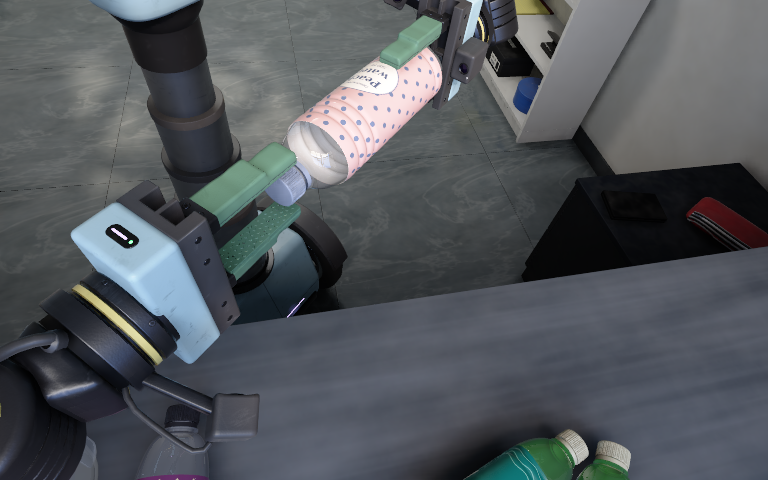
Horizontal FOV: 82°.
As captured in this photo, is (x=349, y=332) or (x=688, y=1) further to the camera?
(x=688, y=1)

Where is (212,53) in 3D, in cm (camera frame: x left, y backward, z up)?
(89.9, -230.7, 97.8)

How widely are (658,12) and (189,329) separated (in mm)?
1993

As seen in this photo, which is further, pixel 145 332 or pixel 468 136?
pixel 468 136

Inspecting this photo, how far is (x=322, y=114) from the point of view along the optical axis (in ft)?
1.089

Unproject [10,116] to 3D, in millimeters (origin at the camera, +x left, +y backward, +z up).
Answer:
(1602, -1886, 530)

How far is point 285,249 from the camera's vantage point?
1183 mm

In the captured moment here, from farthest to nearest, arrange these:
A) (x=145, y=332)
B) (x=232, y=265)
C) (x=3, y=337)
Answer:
(x=3, y=337) → (x=232, y=265) → (x=145, y=332)

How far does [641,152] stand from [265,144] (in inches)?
62.09

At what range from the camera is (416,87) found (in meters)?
0.387

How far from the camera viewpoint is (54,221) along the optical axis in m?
1.594

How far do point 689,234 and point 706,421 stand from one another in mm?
828

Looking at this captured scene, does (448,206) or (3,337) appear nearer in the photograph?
(3,337)

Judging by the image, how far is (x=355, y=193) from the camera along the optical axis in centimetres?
182.3

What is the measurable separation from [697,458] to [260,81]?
2.227m

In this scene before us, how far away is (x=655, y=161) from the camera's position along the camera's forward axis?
172.3cm

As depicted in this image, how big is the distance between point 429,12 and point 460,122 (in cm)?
182.8

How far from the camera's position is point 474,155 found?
2037 millimetres

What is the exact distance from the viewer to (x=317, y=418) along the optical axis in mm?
478

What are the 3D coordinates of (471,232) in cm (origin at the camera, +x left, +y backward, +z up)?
(-35.0, -176.1, 3.0)

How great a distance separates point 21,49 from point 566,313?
9.094ft

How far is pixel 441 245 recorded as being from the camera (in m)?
1.707

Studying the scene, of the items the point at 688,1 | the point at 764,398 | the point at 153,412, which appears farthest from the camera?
the point at 688,1
